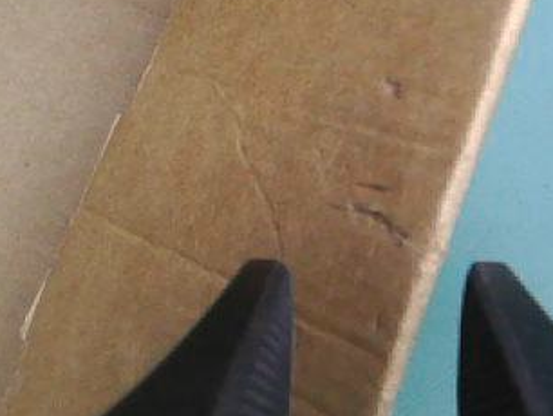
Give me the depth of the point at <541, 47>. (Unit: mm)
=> 248 millimetres
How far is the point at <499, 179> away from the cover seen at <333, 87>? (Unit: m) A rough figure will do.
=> 0.11 metres
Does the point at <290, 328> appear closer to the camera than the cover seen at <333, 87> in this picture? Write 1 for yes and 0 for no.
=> 1
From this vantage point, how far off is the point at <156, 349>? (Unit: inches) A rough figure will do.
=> 7 inches
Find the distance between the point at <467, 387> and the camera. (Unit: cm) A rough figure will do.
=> 11 centimetres
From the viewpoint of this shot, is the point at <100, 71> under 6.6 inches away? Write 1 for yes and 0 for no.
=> 0
